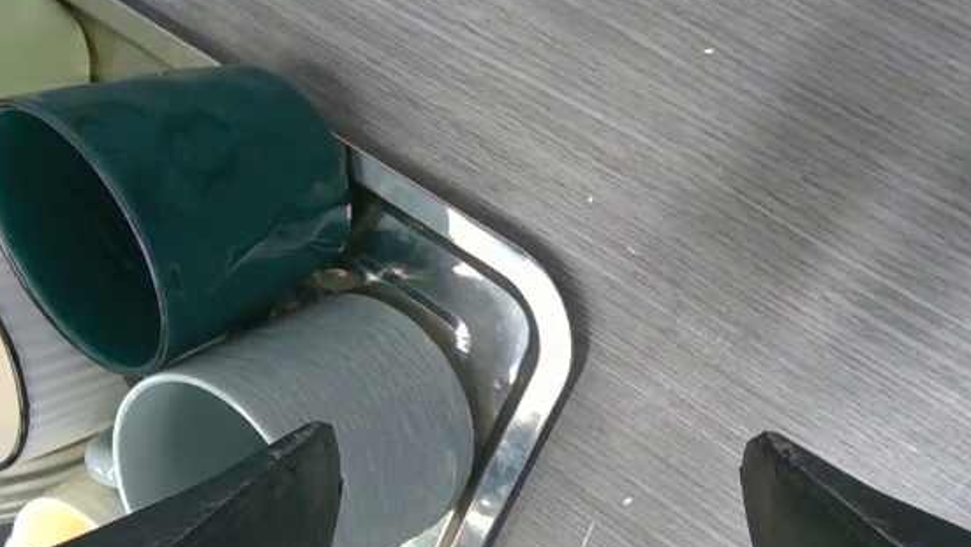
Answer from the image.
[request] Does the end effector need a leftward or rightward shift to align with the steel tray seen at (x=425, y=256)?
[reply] left
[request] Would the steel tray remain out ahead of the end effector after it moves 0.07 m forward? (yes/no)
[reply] yes
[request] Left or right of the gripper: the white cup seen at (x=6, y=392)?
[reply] left
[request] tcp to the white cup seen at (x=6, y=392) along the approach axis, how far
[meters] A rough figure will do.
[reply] 0.07 m
